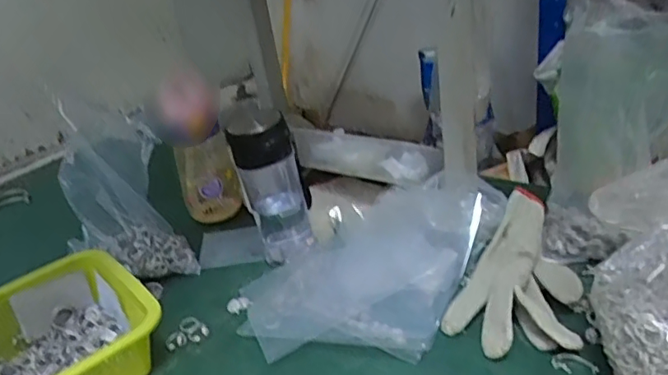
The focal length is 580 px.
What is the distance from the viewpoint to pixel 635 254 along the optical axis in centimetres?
50.6

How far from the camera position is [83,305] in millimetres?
634

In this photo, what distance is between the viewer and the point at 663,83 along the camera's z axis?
1.781ft

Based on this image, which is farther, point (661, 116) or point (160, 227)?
point (160, 227)

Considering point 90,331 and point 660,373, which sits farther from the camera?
point 90,331

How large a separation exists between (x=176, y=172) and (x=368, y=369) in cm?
40.9

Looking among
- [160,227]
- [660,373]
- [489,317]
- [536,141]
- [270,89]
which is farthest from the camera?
[536,141]

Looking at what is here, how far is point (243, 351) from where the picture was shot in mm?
577

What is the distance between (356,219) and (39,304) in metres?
0.374

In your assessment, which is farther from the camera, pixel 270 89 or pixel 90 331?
pixel 270 89

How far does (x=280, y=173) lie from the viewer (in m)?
0.656

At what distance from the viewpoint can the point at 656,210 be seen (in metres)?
0.446

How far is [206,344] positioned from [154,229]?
223 mm

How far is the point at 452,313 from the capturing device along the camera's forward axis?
564 millimetres

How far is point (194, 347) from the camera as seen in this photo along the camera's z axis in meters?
0.596

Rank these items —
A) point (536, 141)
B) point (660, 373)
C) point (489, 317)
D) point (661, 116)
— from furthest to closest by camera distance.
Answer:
point (536, 141) → point (661, 116) → point (489, 317) → point (660, 373)

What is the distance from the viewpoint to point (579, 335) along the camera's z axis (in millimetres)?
511

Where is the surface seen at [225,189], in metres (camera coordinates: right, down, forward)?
(-0.151, 0.003, 0.804)

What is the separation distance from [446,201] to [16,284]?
47.6 centimetres

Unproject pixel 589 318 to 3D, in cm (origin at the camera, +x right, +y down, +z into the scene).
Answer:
(24.3, 12.5, 54.8)

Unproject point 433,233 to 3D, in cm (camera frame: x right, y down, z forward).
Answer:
(10.9, 5.1, 63.5)

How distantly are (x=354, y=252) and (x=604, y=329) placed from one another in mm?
279

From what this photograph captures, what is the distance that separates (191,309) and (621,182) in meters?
0.459
